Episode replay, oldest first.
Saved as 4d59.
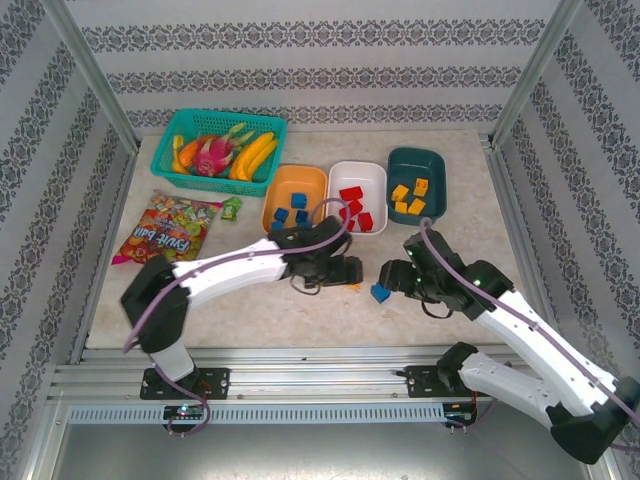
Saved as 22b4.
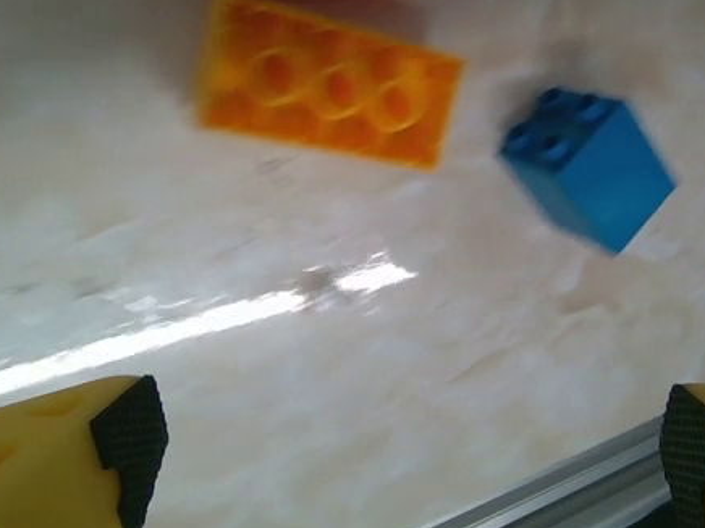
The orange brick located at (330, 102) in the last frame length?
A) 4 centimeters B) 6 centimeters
B) 6 centimeters
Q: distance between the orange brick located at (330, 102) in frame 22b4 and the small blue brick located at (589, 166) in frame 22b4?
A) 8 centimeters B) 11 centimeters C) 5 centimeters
A) 8 centimeters
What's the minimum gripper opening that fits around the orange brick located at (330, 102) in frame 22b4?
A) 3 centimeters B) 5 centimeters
A) 3 centimeters
